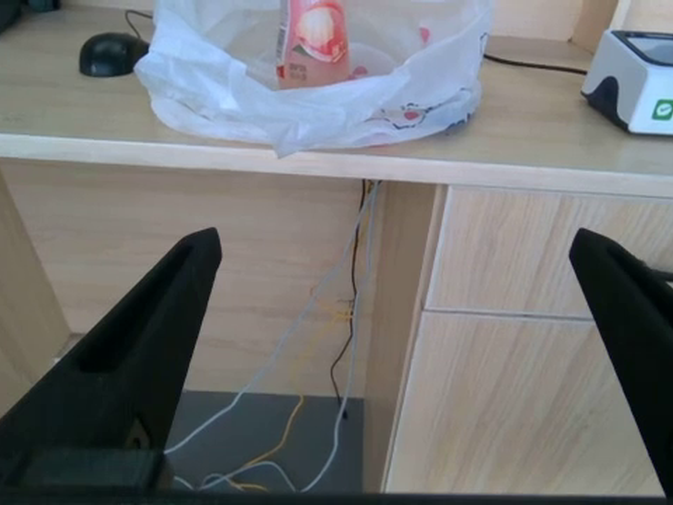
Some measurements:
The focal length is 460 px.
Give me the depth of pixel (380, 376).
70.9 centimetres
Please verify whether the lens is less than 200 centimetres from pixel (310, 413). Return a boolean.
True
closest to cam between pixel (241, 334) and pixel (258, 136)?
Pixel (258, 136)
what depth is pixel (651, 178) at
34.3 centimetres
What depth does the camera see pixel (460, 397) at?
50.1 centimetres
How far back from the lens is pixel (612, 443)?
54.4 centimetres
